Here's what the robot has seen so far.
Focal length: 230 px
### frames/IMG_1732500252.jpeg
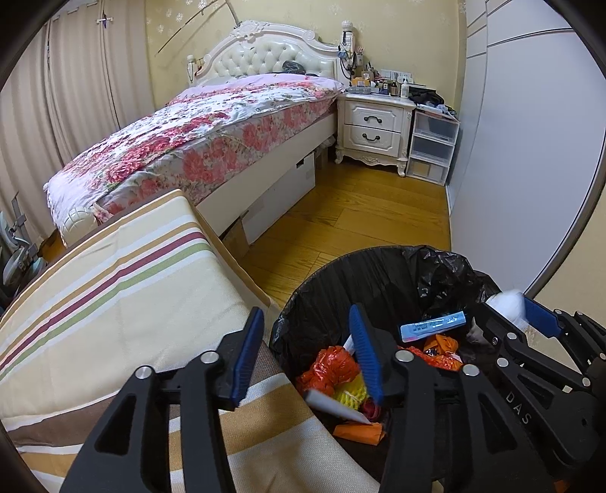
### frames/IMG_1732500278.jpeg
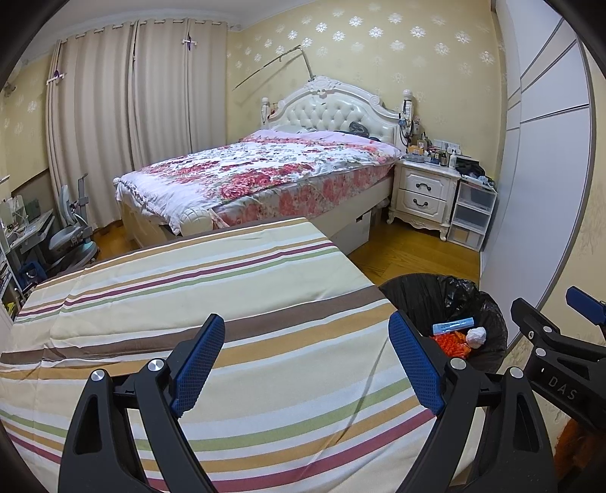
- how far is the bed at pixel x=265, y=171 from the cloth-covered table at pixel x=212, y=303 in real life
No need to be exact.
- about 71 centimeters
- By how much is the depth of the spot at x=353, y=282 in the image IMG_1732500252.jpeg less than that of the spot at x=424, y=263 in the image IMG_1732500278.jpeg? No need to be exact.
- 115 centimeters
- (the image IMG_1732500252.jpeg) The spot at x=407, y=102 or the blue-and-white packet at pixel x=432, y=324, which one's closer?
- the blue-and-white packet at pixel x=432, y=324
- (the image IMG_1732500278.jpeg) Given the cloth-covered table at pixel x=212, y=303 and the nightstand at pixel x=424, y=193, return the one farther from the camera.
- the nightstand
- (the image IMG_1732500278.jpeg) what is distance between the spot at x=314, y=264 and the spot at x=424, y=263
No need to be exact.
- about 132 centimeters
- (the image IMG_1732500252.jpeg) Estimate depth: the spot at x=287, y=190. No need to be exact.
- about 119 centimeters
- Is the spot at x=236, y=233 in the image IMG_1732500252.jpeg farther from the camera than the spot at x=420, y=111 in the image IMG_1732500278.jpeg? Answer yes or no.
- no
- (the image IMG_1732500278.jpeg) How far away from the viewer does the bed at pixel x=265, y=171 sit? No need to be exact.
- about 87 centimeters
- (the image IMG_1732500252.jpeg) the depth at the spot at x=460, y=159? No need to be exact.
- about 115 centimeters
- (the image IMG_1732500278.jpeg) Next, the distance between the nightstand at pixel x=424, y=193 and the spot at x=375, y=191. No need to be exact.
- about 43 centimeters
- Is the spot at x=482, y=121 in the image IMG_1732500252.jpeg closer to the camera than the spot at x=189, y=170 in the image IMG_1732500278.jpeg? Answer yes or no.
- yes
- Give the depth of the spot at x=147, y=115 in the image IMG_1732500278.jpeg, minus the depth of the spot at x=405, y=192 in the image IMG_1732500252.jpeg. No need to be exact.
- 46 centimeters
